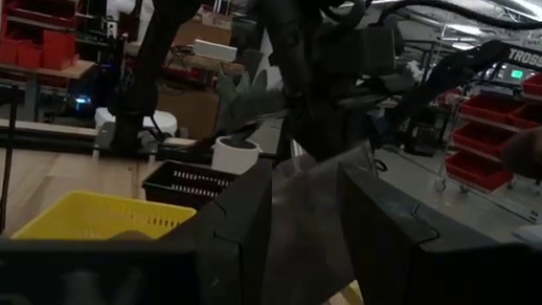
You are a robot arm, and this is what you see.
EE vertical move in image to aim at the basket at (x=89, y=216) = down
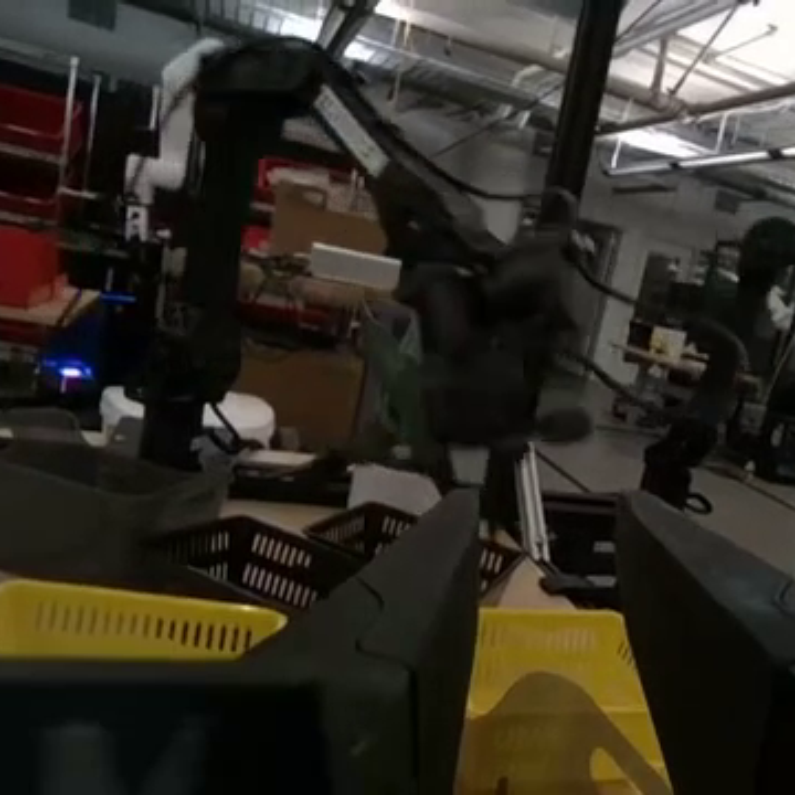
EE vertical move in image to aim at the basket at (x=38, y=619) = down
